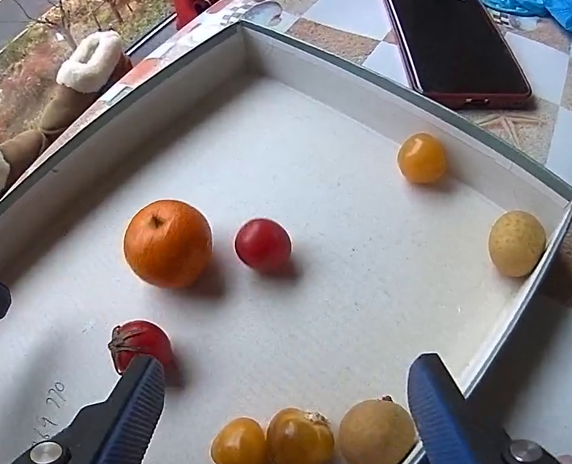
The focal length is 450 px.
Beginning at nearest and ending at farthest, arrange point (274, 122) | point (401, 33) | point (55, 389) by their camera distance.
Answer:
point (55, 389), point (274, 122), point (401, 33)

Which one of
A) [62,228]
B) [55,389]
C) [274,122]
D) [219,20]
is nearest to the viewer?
[55,389]

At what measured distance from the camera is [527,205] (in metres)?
0.183

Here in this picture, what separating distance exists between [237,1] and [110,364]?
27.8cm

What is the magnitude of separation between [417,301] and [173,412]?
10.9 cm

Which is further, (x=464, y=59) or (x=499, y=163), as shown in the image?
(x=464, y=59)

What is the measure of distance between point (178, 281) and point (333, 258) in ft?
0.218

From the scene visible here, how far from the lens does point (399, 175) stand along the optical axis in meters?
0.214

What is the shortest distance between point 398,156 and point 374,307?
0.074m

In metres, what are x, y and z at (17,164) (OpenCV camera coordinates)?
(-0.501, -0.130, 0.730)

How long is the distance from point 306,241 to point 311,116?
80mm

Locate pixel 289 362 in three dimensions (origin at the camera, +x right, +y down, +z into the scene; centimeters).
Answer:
(0.1, 5.1, 17.1)

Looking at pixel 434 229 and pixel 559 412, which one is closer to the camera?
pixel 559 412

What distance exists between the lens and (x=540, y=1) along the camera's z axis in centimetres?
28.1

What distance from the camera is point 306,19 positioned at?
30.0cm

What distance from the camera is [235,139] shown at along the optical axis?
0.238m

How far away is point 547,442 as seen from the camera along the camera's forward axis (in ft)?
0.465

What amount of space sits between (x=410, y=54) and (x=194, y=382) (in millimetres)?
223

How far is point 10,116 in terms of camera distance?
1.561 meters

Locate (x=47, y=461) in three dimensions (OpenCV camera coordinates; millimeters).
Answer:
(-50, 48, 76)

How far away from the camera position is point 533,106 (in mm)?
236

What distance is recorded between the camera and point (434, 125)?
0.654 ft

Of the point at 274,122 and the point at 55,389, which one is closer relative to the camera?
the point at 55,389
